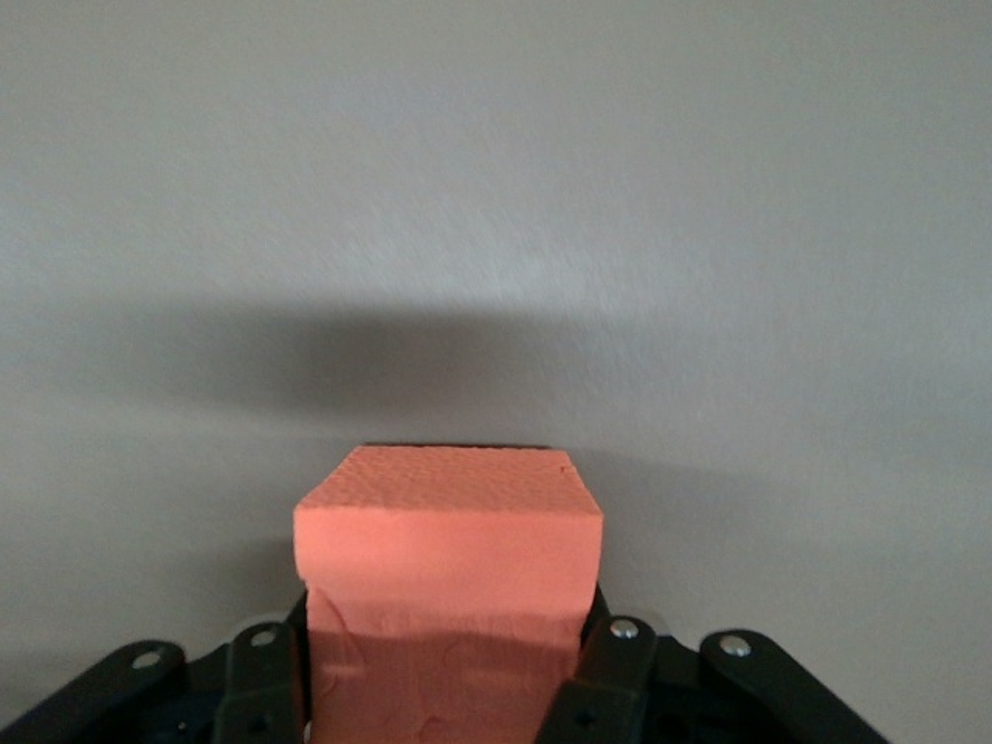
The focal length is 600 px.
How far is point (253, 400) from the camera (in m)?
0.166
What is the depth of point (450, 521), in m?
0.111
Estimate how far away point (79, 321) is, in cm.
16.2
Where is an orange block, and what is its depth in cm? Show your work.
Position in the image: (450, 558)
Opposite edges: (309, 595), (591, 595)
Span in pixels = 591 − 309 = 282 px
Physical span ≈ 5.4 cm
Depth = focal length × physical span / span in pixels = 600 × 5.4 / 282 = 11.5 cm
